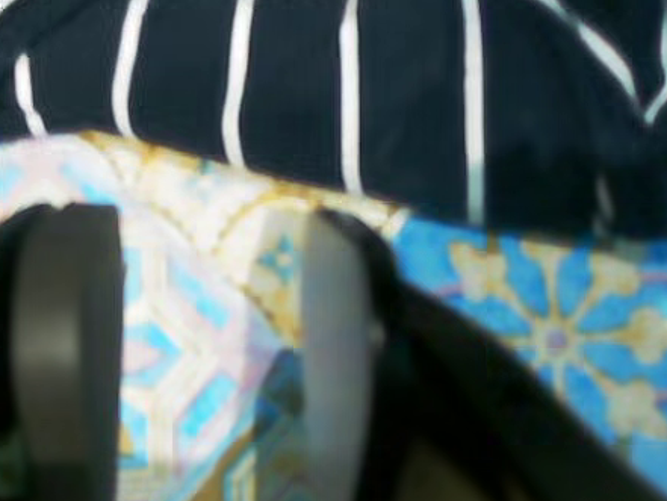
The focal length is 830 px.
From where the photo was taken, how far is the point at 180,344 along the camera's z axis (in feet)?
0.658

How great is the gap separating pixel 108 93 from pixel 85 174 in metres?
0.021

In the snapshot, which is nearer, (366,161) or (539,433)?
(539,433)

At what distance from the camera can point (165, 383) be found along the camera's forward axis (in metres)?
0.198

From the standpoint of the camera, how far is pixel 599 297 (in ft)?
0.677

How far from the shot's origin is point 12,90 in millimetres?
205

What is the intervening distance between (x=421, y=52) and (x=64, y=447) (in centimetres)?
14.2

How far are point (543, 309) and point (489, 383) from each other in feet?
0.411

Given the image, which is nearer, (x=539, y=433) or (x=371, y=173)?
(x=539, y=433)

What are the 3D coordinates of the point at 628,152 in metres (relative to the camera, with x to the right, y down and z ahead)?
(0.063, -0.021, 0.197)

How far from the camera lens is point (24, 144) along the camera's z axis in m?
0.207

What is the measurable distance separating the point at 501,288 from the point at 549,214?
0.066ft

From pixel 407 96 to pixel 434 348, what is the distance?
0.120 meters

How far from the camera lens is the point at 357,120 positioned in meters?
0.202

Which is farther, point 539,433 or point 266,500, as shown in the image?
point 266,500

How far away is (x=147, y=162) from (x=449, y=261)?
0.078 m

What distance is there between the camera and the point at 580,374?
0.203 meters

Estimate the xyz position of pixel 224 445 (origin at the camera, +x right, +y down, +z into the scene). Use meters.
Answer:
(-0.027, 0.047, 0.196)

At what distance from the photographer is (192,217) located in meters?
0.206

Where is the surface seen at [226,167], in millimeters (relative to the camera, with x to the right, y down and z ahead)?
(-28, -21, 209)

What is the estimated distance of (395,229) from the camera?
20.7 centimetres
